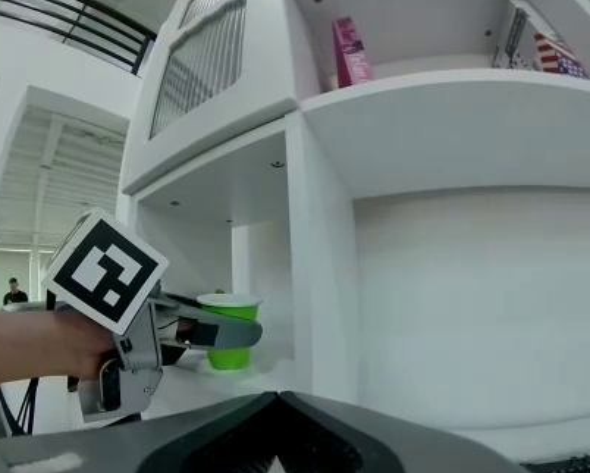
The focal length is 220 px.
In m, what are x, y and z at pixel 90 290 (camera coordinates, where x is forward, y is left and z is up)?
(0.104, 0.127, -0.027)

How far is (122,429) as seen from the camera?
0.148ft

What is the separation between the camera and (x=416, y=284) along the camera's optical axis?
0.367 metres

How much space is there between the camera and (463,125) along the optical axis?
19.4 centimetres

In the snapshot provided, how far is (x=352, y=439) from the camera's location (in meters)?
0.051

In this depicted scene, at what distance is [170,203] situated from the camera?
1.063 ft

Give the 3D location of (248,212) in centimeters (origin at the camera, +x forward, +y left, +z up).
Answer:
(40.2, 8.3, 4.5)

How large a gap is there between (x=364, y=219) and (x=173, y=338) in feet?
1.253

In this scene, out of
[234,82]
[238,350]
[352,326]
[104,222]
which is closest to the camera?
[104,222]

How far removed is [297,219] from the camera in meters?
0.174

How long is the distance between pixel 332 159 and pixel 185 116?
0.610 ft

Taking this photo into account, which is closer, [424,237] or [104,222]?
[104,222]

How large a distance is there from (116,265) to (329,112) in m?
0.210

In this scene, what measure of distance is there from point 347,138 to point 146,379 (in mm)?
299

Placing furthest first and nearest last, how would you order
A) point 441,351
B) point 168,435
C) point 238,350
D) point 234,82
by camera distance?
point 441,351
point 234,82
point 238,350
point 168,435

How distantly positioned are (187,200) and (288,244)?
0.261 meters

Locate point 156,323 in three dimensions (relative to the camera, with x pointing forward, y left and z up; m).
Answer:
(0.144, 0.108, -0.063)

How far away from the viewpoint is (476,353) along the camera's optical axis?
293mm

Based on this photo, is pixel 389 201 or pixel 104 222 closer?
pixel 104 222

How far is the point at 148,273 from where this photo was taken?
13.5cm

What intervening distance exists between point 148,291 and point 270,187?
0.215 m

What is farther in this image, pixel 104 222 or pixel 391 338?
pixel 391 338

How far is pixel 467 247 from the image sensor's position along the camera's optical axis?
33.9cm
